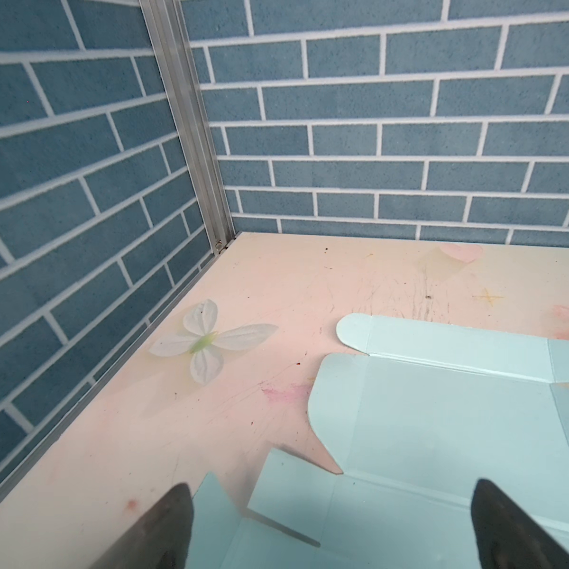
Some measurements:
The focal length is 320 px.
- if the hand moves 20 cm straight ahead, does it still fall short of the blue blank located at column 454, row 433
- No.
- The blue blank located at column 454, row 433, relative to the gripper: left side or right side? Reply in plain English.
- The blue blank located at column 454, row 433? right.
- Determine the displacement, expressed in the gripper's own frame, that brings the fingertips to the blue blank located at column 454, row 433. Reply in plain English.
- It's 9.0 cm to the right, 8.5 cm down and 10.2 cm forward in the gripper's frame.
